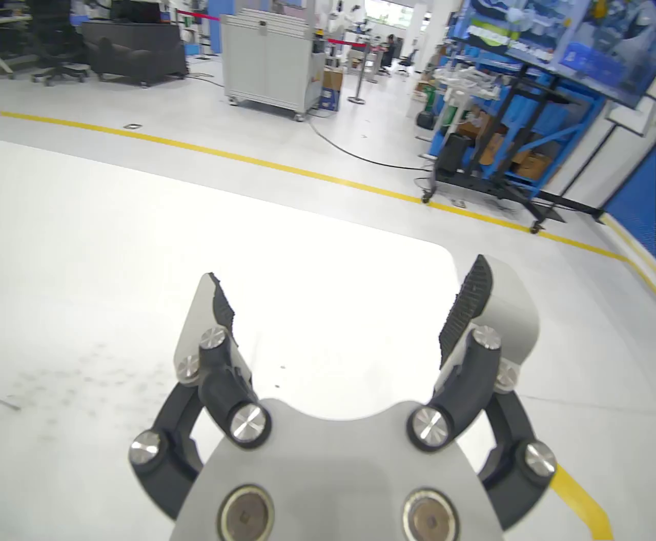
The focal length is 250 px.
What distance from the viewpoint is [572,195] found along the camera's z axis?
2.25m

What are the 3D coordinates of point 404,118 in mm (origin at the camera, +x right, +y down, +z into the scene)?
(1132, -2126, 3777)

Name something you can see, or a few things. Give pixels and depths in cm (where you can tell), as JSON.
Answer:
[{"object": "scuffs", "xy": [62, 369]}, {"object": "bench", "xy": [103, 230], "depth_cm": 33.2}]

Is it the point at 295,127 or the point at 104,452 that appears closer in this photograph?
the point at 104,452

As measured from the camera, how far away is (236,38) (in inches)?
94.36

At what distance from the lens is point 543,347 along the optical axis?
1119 mm

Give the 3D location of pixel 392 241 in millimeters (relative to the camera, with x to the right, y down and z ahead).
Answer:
(105, -26, 422)

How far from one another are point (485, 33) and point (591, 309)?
177.5 centimetres

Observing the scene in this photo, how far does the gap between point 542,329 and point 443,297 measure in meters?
1.28

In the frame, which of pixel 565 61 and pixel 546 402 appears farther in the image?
pixel 565 61

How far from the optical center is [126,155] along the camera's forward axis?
173.6 cm

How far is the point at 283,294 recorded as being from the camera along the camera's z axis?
1.007 feet

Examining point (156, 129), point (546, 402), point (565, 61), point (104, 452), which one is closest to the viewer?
point (104, 452)

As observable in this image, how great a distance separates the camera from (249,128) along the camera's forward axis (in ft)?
8.05

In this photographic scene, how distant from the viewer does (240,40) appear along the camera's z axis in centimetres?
240.6

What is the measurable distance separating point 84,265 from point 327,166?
2.02m

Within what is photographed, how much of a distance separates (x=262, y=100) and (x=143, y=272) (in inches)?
122.29

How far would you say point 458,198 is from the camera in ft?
6.93
